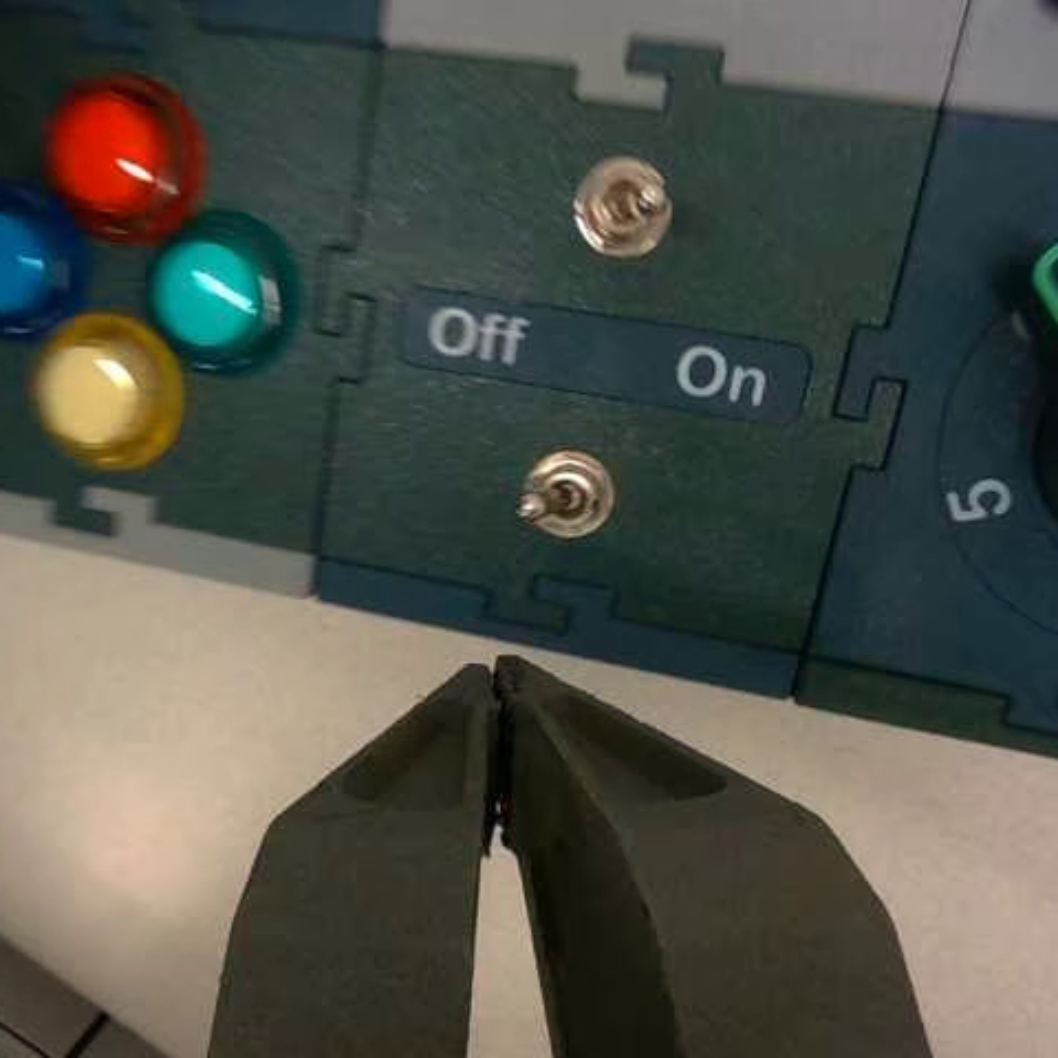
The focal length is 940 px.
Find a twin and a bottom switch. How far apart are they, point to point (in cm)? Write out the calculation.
Twin: pixel (620, 210), depth ≈ 17.0 cm
Bottom switch: pixel (567, 492), depth ≈ 18.1 cm
Gap in the image plane ≈ 5.1 cm
Depth gap = 18.1 − 17.0 = 1.1 cm
Distance = √(gap in the image plane² + depth gap²) = √(5.1² + 1.1²) = 5.2 cm
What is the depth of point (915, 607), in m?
0.172
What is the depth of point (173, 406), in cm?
19.5
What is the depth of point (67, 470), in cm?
20.5
